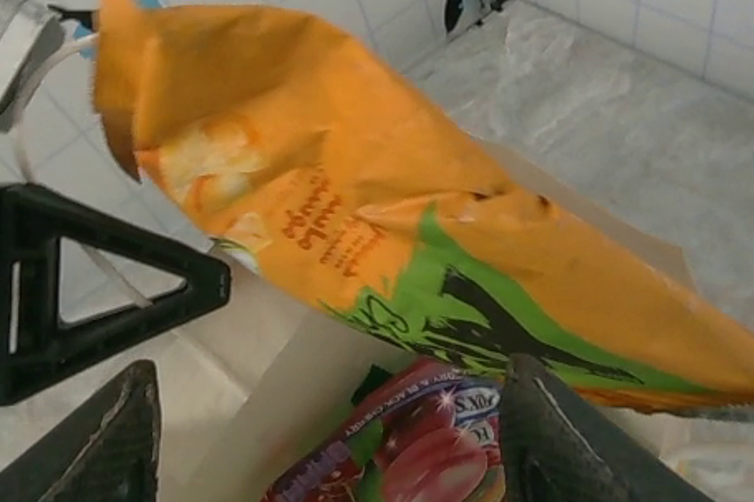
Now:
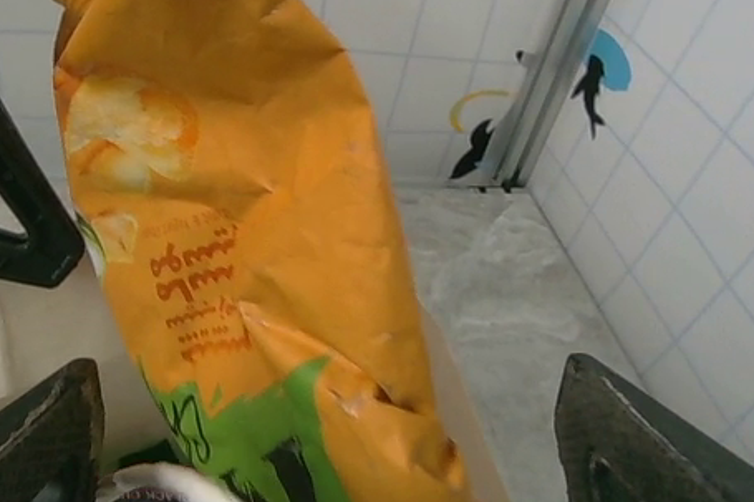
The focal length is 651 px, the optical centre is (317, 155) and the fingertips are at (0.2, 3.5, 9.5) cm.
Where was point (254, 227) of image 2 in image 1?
[333, 159]
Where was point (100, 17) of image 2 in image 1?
[155, 101]
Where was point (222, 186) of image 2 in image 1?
[295, 149]
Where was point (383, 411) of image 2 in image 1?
[486, 205]
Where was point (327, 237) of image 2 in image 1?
[382, 130]
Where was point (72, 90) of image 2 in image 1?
[155, 160]
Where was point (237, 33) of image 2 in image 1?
[246, 51]
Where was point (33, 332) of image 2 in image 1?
[234, 343]
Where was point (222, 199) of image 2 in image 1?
[301, 157]
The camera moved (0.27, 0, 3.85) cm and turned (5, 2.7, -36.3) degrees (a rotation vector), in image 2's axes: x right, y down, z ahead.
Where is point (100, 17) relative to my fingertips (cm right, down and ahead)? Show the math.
Match in image 1: (155, 101)
Lens distortion: small
With the camera's turn undone = (155, 101) rotated by (-5, -2.7, 36.3) degrees = (172, 59)
Shift in x = 172 - 100 = 72 px
Pixels from centre = 172 - 317 = -145 px
Depth = (focal length * move right - pixels from centre * move ahead) / shift = (651 * 0.27 - (-145) * 3.85) / 72 = (175.77 - (-558.25)) / 72 = 734.02 / 72 = 10.2 cm
Right of the camera = (x - centre x) * depth / focal length = (100 - 317) * 10.2 / 651 = -3.4 cm
Down from the camera = (y - centre y) * depth / focal length = (17 - 155) * 10.2 / 651 = -2.2 cm
Offset = (right, down, depth) - fingertips = (-3.4, -2.2, 10.2) - (0.2, 3.5, 9.5) = (-3.6, -5.7, 0.7) cm
Is that point where the fingertips would close? no
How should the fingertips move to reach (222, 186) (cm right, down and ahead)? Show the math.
Match in image 1: (295, 149)
Lens distortion: small
With the camera's turn undone = (295, 149) rotated by (-5, -2.7, 36.3) degrees = (257, 181)
Shift in x = 257 - 222 = 35 px
Pixels from centre = 257 - 317 = -60 px
Depth = (focal length * move right - pixels from centre * move ahead) / shift = (651 * 0.27 - (-60) * 3.85) / 35 = (175.77 - (-231)) / 35 = 406.77 / 35 = 11.6 cm
Right of the camera = (x - centre x) * depth / focal length = (222 - 317) * 11.6 / 651 = -1.7 cm
Down from the camera = (y - centre y) * depth / focal length = (186 - 155) * 11.6 / 651 = 0.6 cm
Offset = (right, down, depth) - fingertips = (-1.7, 0.6, 11.6) - (0.2, 3.5, 9.5) = (-1.9, -2.9, 2.1) cm
Is that point where the fingertips would close? no
